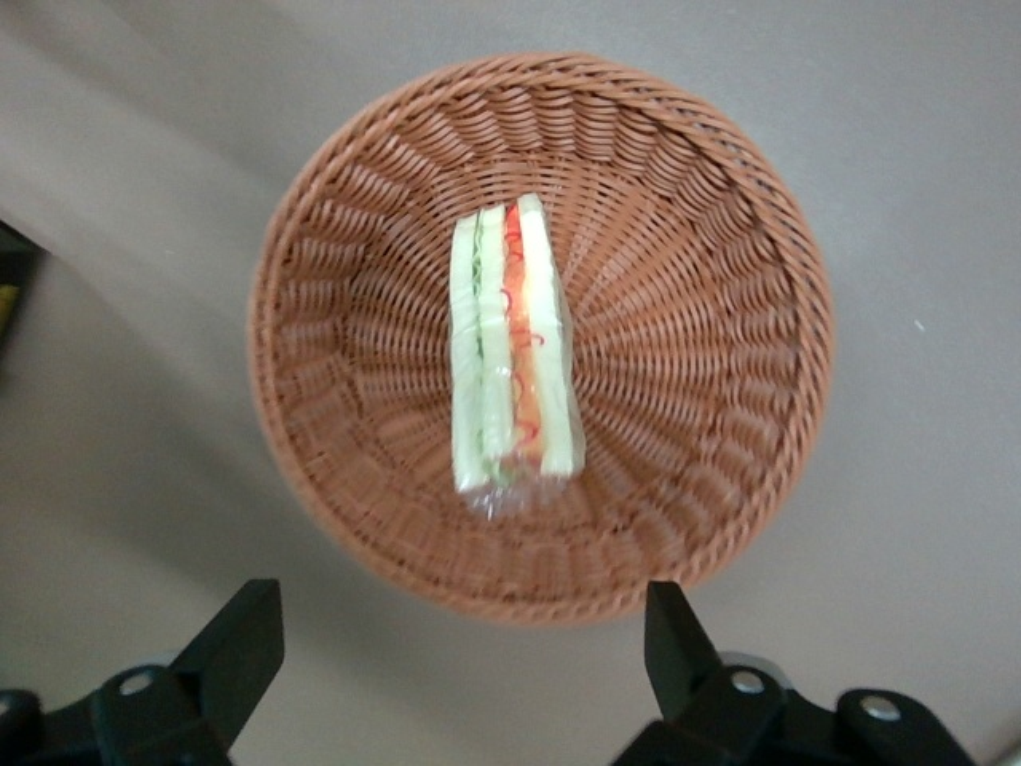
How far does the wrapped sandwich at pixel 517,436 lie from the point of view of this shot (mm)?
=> 252 millimeters
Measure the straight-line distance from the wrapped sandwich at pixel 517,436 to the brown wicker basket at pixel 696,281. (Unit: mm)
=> 147 millimeters
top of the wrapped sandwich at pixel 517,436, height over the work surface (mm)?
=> 126 millimeters
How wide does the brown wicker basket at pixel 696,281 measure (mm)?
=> 289 millimeters
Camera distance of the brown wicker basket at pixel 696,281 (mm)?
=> 332 millimeters
